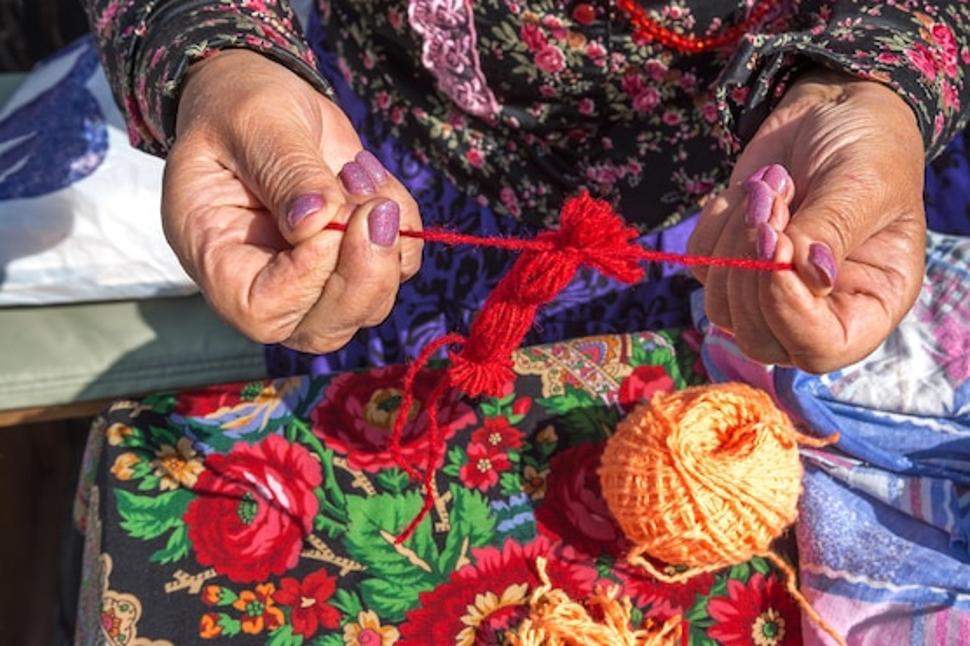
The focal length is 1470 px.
Query: In the real world, how wide is the yarn ball at x=703, y=475? Reply in plain English.
Result: A gripper closing on the yarn ball at x=703, y=475 needs an opening of about 7.4 centimeters.
Query: How much is the width of the red yarn at x=519, y=311? Reply in plain English.
Result: A gripper closing on the red yarn at x=519, y=311 needs an opening of about 4.2 centimeters.
Query: From this vantage point, how far off is the red yarn at x=519, y=311? Reply in plain English.
Result: Looking through the camera, the red yarn at x=519, y=311 is about 50.3 centimeters away.
